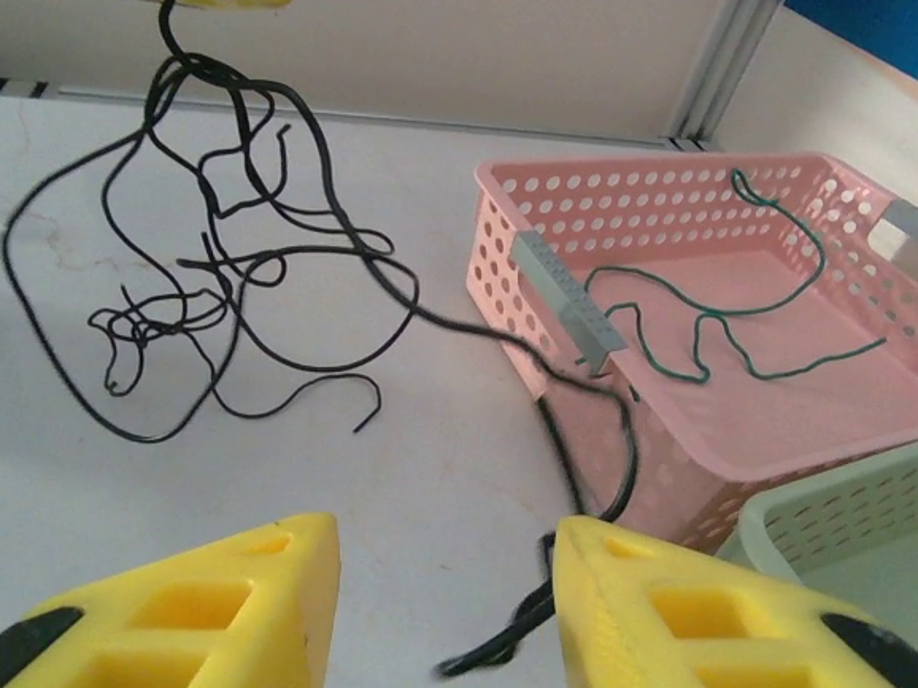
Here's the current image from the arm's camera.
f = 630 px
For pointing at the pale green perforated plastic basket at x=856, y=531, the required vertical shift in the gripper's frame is down.
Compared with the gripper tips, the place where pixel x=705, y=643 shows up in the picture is lower.
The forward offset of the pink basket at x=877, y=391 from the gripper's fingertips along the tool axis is 0.253 meters.
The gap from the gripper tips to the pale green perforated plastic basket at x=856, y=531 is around 0.252 meters.
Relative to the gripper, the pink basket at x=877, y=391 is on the right.
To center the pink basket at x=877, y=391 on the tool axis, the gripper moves 0.266 meters right and 0.137 meters down.
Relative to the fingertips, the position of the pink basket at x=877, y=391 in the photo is higher.
